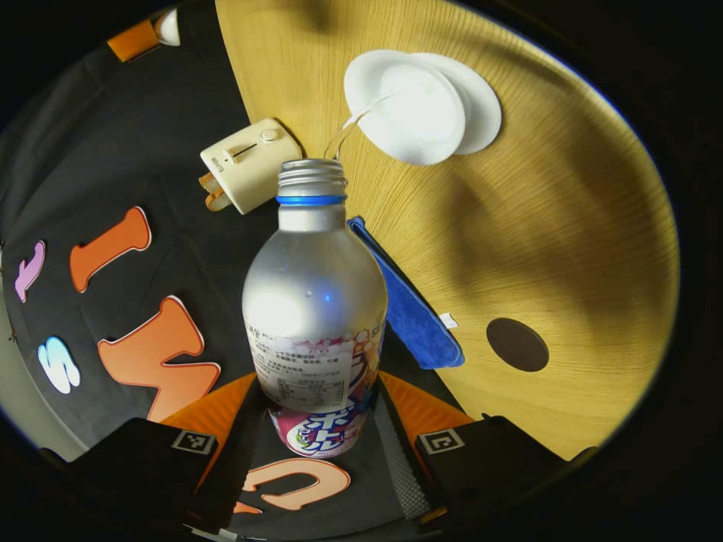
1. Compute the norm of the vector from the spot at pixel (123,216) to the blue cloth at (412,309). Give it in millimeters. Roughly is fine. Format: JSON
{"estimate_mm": 646}
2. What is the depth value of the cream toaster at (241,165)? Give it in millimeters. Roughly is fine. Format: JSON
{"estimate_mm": 335}
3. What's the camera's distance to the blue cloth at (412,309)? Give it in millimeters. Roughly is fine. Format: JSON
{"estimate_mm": 391}
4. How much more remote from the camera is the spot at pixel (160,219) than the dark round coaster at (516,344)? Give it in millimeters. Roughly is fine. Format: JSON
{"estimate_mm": 150}
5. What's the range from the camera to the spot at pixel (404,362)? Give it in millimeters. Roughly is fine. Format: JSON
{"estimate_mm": 521}
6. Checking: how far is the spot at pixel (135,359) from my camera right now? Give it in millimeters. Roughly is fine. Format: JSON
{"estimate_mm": 324}
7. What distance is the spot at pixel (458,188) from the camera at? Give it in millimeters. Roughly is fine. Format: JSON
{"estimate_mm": 195}
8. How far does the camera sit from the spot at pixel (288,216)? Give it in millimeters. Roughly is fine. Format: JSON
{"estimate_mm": 86}
